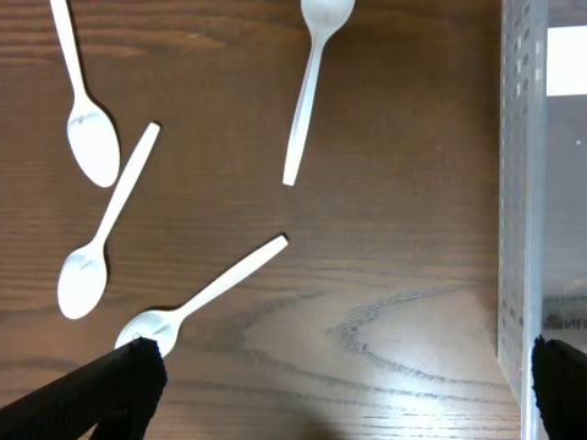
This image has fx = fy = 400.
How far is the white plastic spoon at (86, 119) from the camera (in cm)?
29.8
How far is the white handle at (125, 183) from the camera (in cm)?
31.2
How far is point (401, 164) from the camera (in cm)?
28.3
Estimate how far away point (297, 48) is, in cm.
28.2
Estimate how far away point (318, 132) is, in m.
0.286
